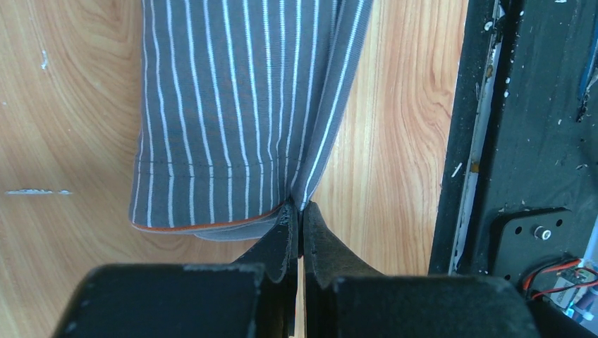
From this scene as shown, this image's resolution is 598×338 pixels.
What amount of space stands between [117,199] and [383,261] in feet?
0.515

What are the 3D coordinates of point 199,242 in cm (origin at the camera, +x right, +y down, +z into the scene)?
(-5.4, 3.7, 15.8)

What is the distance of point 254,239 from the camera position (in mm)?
167

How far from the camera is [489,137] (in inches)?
7.98

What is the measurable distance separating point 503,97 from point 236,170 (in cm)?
17.2

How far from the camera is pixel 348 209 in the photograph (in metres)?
0.179

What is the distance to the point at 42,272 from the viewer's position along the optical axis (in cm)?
14.0

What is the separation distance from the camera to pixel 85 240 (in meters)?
0.141

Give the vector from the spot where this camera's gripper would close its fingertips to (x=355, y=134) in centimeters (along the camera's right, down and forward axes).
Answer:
(2.9, -3.8, 1.7)

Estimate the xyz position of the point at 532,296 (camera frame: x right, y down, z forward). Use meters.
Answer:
(0.176, 0.096, 0.233)

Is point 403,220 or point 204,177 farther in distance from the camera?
point 403,220

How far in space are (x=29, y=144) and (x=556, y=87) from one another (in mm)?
291

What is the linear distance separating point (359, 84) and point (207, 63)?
0.252 feet

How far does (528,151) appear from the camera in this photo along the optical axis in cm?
20.7

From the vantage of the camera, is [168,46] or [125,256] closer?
[168,46]

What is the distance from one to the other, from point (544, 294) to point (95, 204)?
313mm

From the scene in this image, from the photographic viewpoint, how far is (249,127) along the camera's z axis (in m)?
0.131

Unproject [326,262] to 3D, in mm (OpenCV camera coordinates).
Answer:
(6, 23, 78)

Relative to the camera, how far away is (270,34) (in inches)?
4.86

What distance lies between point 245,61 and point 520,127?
0.184m

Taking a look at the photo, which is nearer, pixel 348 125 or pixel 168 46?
pixel 168 46

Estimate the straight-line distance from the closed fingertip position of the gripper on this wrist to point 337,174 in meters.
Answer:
0.033

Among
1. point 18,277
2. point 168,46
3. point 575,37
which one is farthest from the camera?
point 575,37

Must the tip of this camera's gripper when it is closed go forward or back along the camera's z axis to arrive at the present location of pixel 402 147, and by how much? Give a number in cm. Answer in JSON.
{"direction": "forward", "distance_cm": 2.8}

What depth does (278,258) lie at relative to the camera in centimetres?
8.1

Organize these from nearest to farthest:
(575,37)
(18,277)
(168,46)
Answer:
1. (168,46)
2. (18,277)
3. (575,37)

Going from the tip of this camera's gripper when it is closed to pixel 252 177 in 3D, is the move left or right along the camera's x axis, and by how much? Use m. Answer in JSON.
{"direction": "left", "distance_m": 0.021}
